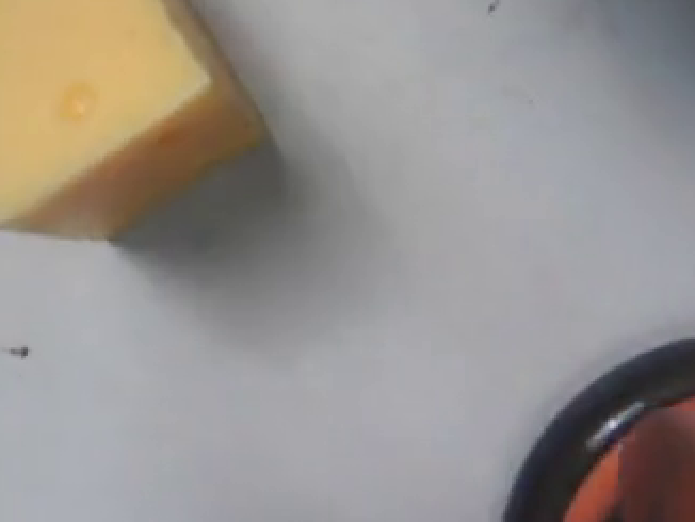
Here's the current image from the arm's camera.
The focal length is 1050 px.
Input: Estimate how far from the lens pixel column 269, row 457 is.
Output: Approximately 0.190 metres.
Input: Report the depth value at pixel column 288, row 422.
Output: 0.189 metres, roughly.
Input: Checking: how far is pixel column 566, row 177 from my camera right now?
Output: It's roughly 0.184 metres from the lens.
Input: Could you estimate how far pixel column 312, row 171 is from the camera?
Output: Maybe 0.179 metres.
